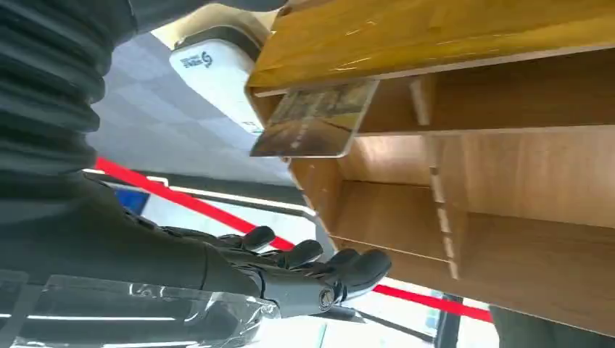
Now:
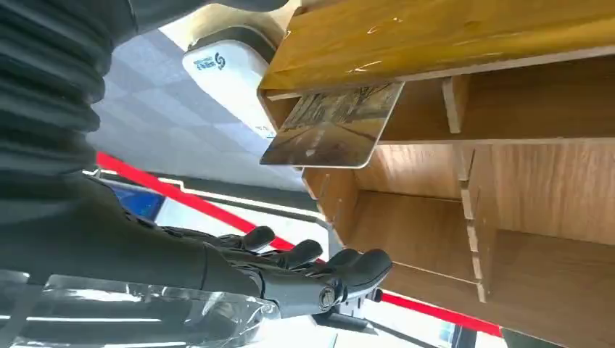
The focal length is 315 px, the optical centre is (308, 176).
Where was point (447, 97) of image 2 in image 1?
[415, 93]
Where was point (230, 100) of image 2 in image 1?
[217, 96]
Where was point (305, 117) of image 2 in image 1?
[290, 112]
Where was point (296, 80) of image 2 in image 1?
[281, 78]
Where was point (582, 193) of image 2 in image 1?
[539, 177]
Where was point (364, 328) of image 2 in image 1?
[352, 317]
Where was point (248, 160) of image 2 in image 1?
[233, 156]
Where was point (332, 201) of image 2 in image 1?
[317, 191]
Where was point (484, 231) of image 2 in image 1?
[455, 214]
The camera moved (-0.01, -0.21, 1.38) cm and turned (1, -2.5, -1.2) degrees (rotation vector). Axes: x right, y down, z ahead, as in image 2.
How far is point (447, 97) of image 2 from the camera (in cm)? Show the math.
In image 1: (415, 93)
Lens distortion: small
With the camera's turn undone = (415, 93) rotated by (-1, 2.5, 1.2) degrees = (432, 100)
Parallax in x = 432 − 447 = -15 px
Pixels from centre = 432 − 308 = 124 px
Depth = (focal length × move right − pixels from centre × move ahead) ÷ parallax = (315 × (-0.01) − 124 × 1.38) ÷ (-15) = (-3.15 − 171.12) ÷ (-15) = -174.27 ÷ (-15) = 11.6 cm
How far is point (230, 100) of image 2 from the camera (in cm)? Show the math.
In image 1: (217, 96)
Lens distortion: small
With the camera's turn undone = (217, 96) rotated by (-1, 2.5, 1.2) degrees = (234, 101)
Parallax in x = 234 − 230 = 4 px, too small to triangulate
Depth by eye ≈ 27.4 cm
